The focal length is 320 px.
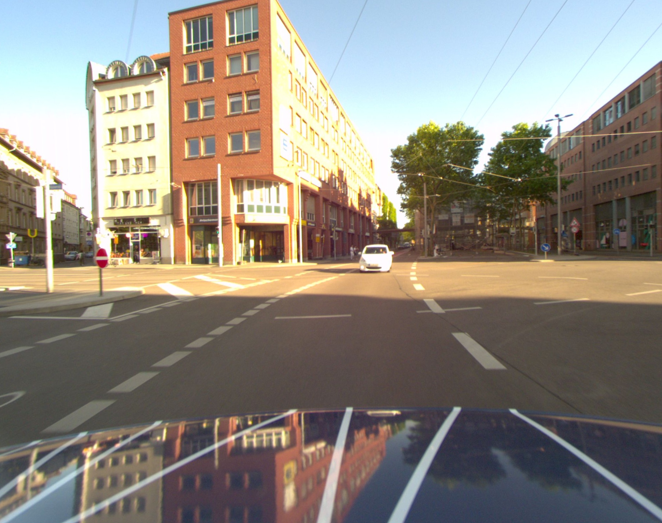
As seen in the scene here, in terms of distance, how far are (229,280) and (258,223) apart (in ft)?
39.3

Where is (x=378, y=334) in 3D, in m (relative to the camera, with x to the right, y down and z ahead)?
(1.21, 1.86, 8.16)

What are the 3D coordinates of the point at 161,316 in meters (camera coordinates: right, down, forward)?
(-4.08, 1.31, 8.04)

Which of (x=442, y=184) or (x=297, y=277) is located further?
(x=442, y=184)

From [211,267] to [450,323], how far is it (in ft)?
75.9

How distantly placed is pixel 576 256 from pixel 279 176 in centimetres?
5393

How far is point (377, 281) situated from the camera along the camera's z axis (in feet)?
56.9

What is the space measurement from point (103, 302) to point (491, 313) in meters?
11.7

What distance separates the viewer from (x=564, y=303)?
10.8m

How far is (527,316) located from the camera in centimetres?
912

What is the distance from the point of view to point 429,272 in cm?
2987

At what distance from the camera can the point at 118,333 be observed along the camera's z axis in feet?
21.9

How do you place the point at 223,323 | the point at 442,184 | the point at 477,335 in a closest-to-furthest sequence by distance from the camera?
the point at 223,323, the point at 477,335, the point at 442,184

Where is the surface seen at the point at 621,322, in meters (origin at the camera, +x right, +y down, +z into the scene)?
(7.66, 1.60, 8.02)

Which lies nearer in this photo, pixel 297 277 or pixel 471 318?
pixel 471 318

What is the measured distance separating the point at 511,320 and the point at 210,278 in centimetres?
1465

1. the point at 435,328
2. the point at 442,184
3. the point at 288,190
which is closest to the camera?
the point at 435,328

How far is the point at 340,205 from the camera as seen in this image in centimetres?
4587

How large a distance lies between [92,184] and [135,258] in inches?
396

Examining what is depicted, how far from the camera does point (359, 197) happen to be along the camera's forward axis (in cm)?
5873

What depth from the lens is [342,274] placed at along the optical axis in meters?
17.5

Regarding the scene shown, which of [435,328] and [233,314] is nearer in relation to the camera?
[233,314]

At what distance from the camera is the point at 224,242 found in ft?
90.5
